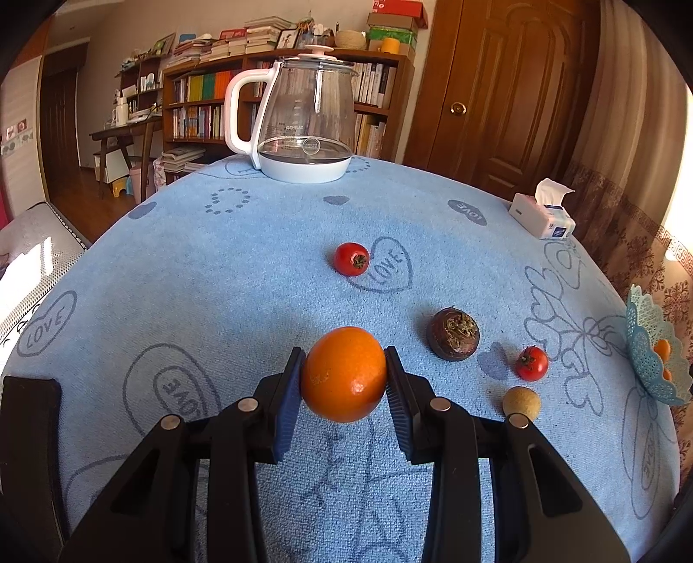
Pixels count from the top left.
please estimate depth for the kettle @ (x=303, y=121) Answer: 31.6 centimeters
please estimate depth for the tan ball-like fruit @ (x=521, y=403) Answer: 12.9 centimeters
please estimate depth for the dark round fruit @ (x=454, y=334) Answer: 16.6 centimeters
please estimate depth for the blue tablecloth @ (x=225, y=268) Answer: 20.1 centimeters
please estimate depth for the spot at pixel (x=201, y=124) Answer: 131.7 centimeters
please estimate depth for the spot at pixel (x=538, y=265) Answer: 29.6 centimeters
